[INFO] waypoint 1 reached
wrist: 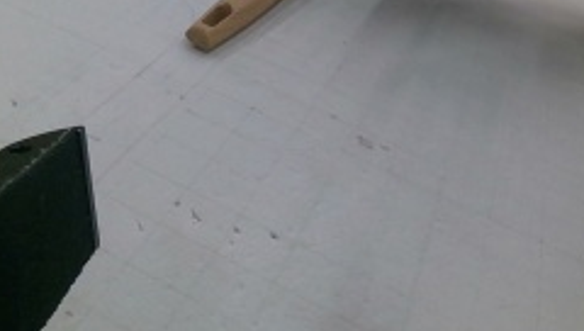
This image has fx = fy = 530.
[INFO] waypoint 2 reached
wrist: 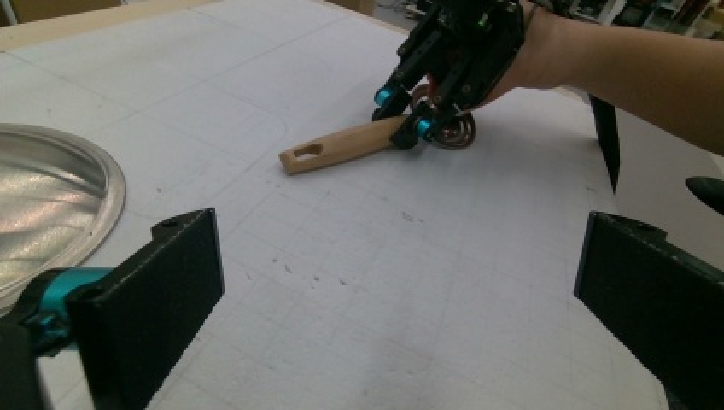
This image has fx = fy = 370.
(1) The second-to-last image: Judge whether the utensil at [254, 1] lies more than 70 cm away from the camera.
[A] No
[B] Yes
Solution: A
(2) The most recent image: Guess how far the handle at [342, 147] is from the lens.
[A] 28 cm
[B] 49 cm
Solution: A
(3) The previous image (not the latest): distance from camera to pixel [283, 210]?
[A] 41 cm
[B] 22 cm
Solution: B
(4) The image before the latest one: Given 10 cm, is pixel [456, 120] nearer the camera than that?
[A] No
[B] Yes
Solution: A
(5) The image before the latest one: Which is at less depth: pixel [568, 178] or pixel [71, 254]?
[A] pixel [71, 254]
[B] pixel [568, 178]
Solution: A
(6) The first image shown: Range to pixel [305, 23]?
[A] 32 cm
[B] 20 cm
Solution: A
